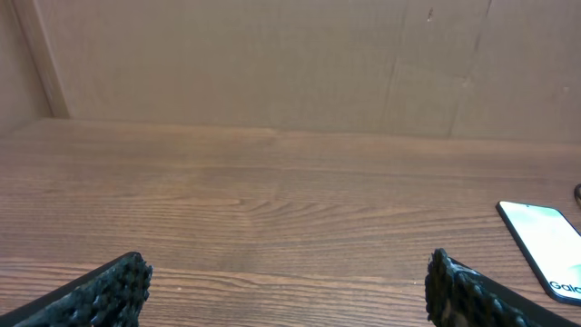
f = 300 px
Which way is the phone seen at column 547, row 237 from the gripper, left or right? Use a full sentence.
Compared with the jaws, the phone seen at column 547, row 237 is off to the right.

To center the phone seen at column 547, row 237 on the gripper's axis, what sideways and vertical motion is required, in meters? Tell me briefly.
You'd move 0.309 meters to the right and 0.162 meters down.

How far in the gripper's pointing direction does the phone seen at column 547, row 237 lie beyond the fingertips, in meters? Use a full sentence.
The fingertips would come level with the phone seen at column 547, row 237 after a forward move of 0.206 meters.

